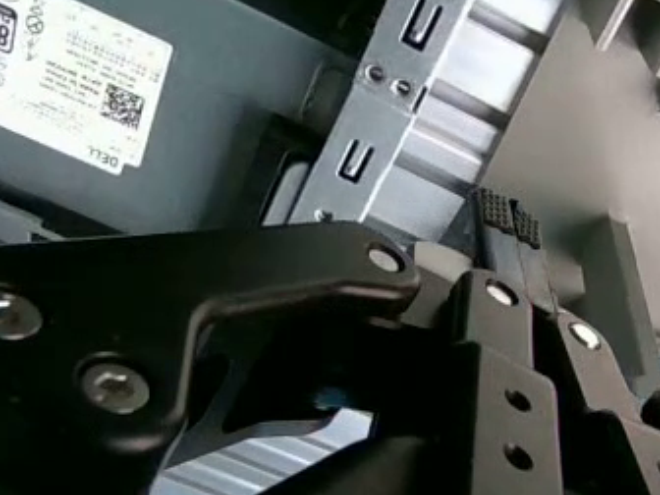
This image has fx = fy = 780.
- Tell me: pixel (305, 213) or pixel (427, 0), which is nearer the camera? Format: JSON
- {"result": "pixel (427, 0)"}
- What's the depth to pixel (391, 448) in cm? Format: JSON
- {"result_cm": 8.7}
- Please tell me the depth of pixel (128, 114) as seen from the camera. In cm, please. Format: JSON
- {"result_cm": 21.6}
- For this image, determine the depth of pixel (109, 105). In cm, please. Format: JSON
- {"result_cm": 21.6}
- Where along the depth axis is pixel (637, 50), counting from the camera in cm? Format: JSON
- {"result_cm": 32.3}
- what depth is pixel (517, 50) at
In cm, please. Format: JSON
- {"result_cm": 34.1}
